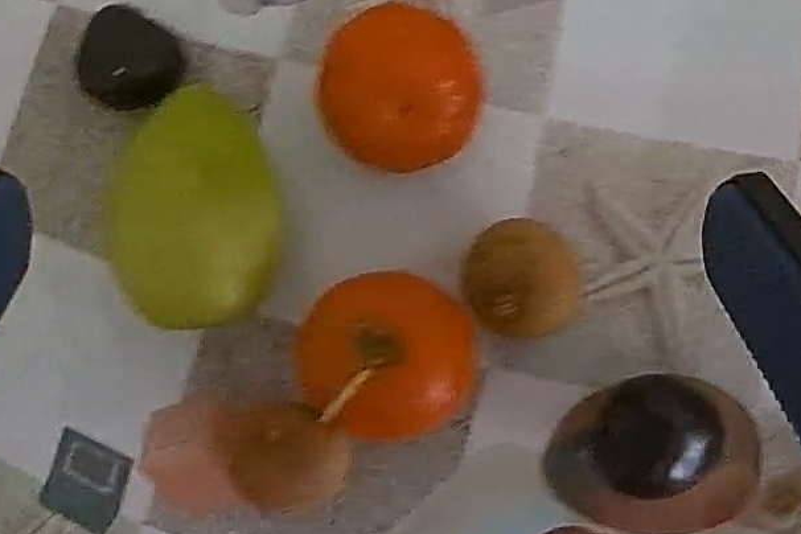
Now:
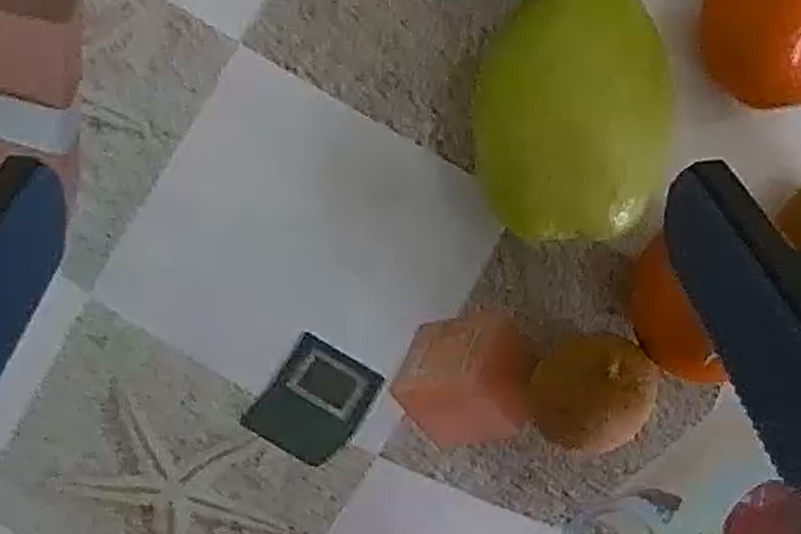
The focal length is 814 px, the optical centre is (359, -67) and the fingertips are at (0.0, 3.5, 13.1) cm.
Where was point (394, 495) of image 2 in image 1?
out of view
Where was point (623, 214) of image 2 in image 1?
[227, 303]
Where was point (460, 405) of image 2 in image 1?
[199, 477]
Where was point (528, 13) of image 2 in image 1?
[130, 148]
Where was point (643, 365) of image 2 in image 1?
[312, 428]
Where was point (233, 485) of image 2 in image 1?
out of view
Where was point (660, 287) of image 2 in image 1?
[326, 357]
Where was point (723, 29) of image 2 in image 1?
[333, 112]
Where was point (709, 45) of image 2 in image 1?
[337, 128]
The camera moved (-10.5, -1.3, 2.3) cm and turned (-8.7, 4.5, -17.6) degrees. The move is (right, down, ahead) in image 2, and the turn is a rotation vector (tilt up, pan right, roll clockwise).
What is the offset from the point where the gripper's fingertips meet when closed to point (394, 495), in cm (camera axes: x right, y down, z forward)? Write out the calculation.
Same point in image 1: out of view, so can't triangulate
Depth by eye ≈ 14.1 cm
Right of the camera ≈ 0.7 cm
Down from the camera ≈ 11.8 cm
From the fingertips = (right, down, depth) − fingertips = (0.7, 11.8, 14.1) − (0.0, 3.5, 13.1) = (0.7, 8.3, 1.0) cm
Is that point where the fingertips would close? no
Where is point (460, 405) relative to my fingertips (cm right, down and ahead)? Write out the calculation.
Same point in image 1: (199, 477)
Lens distortion: too large to triangulate
Depth by eye ≈ 14.8 cm
Right of the camera ≈ 2.1 cm
Down from the camera ≈ 9.8 cm
From the fingertips = (right, down, depth) − fingertips = (2.1, 9.8, 14.8) − (0.0, 3.5, 13.1) = (2.1, 6.3, 1.7) cm
Is that point where the fingertips would close? no
